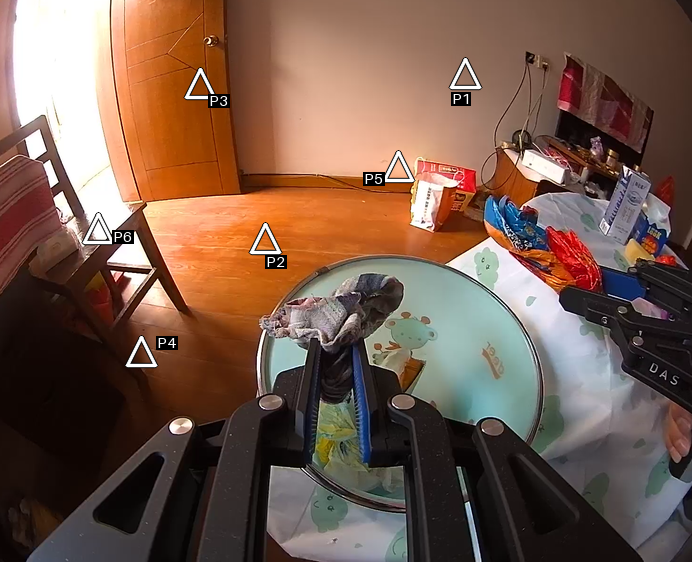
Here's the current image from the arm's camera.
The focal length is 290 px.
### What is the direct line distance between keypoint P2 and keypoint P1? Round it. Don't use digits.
One hundred forty-one centimetres.

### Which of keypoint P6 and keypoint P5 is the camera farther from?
Keypoint P5.

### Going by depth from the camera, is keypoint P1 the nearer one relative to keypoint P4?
No.

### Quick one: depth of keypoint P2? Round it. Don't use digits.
One hundred thirty-four centimetres.

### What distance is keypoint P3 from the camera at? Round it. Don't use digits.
One hundred seventeen centimetres.

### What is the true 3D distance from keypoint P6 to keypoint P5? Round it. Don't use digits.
One hundred fifty-six centimetres.

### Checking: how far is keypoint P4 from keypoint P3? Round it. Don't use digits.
One hundred thirty-seven centimetres.

